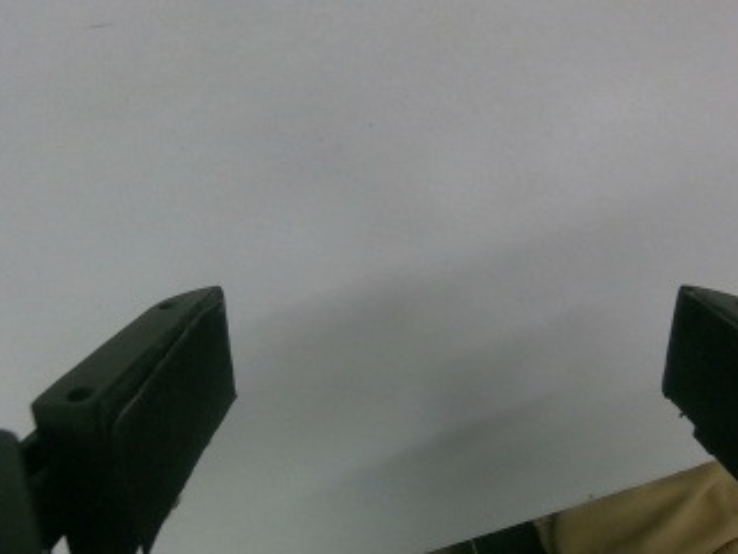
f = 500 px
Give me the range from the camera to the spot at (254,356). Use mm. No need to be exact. 166 millimetres
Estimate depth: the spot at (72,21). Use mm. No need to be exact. 149 millimetres
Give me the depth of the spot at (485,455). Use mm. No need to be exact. 173 millimetres
